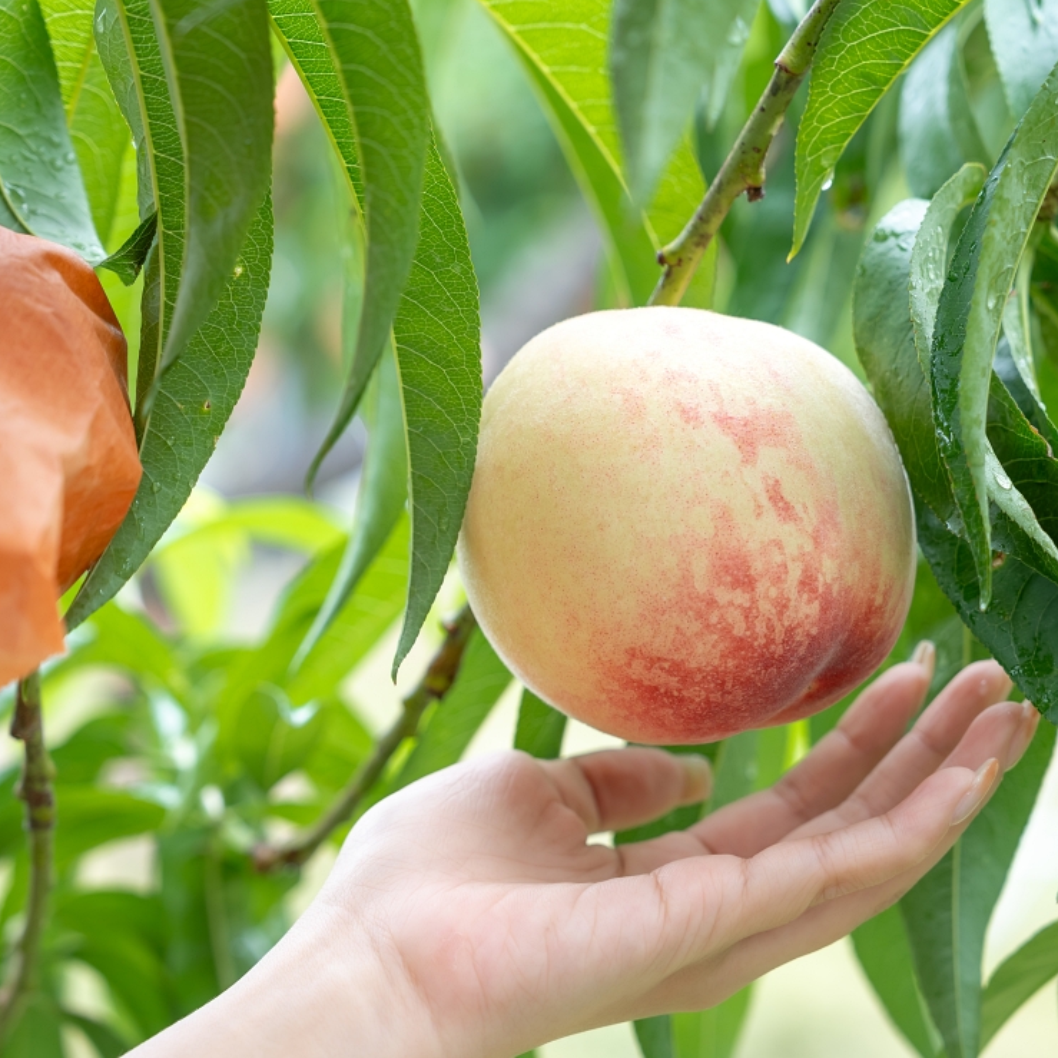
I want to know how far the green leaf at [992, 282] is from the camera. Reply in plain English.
Maybe 35.3 centimeters.
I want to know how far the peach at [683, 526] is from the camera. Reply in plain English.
Maybe 37.5 centimeters.
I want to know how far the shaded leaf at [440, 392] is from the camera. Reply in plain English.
Maybe 39.2 centimeters.
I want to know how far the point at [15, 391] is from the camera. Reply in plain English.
Maybe 33.1 centimeters.
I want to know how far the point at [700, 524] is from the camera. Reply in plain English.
Maybe 37.5 centimeters.
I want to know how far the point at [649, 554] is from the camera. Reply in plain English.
Maybe 37.5 centimeters.
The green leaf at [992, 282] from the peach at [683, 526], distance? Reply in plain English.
Just about 7.4 centimeters.
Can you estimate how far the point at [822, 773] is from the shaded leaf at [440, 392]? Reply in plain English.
Roughly 16.4 centimeters in a straight line.
